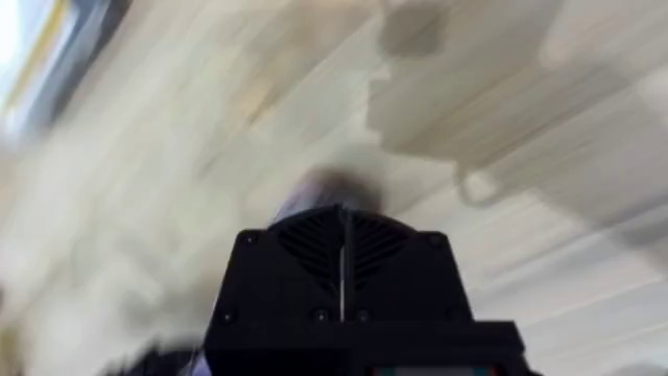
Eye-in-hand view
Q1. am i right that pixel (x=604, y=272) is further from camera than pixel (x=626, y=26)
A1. Yes

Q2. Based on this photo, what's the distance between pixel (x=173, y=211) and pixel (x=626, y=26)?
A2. Around 40.8 cm, point to point.

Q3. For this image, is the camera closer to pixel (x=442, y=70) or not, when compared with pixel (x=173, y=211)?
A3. Yes

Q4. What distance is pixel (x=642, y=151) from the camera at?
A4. Depth: 25.0 cm.

